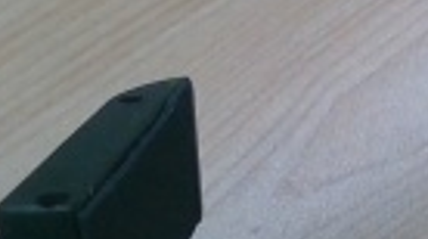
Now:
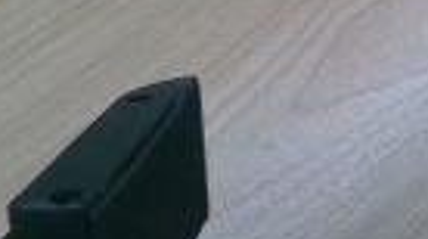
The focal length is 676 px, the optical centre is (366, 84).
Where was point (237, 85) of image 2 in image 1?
[227, 163]
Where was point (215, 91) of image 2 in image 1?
[206, 168]
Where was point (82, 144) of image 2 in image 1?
on the gripper
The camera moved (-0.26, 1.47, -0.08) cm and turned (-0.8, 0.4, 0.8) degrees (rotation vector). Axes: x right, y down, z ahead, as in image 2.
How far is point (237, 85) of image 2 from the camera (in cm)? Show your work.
Match in image 1: (227, 163)
Lens distortion: small
Without the rotation = (227, 163) rotated by (0.8, -0.4, -0.8) degrees = (223, 156)
Disparity in y = 156 − 85 = 71 px
Pixels from centre = 156 − 84 = 72 px
Depth = (focal length × move down − pixels from centre × move ahead) ÷ disparity = (676 × 1.47 − 72 × (-0.08)) ÷ 71 = (993.72 − (-5.76)) ÷ 71 = 999.48 ÷ 71 = 14.1 cm
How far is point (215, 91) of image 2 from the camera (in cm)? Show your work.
Match in image 1: (206, 168)
Lens distortion: small
Without the rotation = (206, 168) rotated by (0.8, -0.4, -0.8) degrees = (202, 161)
Disparity in y = 161 − 91 = 70 px
Pixels from centre = 161 − 84 = 77 px
Depth = (focal length × move down − pixels from centre × move ahead) ÷ disparity = (676 × 1.47 − 77 × (-0.08)) ÷ 70 = (993.72 − (-6.16)) ÷ 70 = 999.88 ÷ 70 = 14.3 cm
